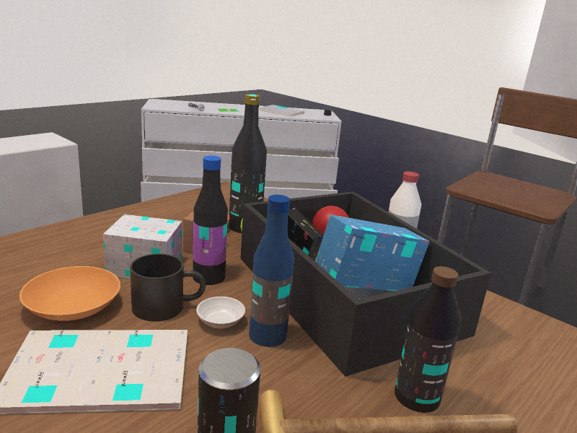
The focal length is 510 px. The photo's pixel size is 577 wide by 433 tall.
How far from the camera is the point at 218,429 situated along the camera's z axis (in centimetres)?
53.7

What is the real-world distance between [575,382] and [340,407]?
14.63 inches

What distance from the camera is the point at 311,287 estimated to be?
2.573 feet

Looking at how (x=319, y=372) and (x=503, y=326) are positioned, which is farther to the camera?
(x=503, y=326)

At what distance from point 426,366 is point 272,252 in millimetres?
253

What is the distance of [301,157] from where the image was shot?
218.3 centimetres

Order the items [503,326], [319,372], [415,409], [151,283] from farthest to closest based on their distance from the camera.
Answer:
[503,326], [151,283], [319,372], [415,409]

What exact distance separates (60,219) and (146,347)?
1.576 m

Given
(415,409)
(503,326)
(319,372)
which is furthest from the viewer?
(503,326)

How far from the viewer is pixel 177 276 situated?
2.636 feet

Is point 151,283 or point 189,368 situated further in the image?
point 151,283

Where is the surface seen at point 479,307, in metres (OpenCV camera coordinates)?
(0.310, 0.146, 0.822)

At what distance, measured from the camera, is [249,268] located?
0.992 m

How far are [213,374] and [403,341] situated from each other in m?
0.342

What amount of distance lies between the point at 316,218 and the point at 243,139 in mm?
238

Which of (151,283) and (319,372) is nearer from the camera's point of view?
(319,372)

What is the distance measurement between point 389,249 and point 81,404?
20.08 inches

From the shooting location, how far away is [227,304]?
2.778 feet

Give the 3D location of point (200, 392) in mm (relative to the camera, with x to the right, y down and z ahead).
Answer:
(-94, 187, 540)

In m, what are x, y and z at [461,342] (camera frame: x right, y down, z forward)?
(0.282, 0.205, 0.827)

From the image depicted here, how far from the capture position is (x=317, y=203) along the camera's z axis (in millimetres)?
1056

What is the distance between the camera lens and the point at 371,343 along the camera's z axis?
0.727 meters

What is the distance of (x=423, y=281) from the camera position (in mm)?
926
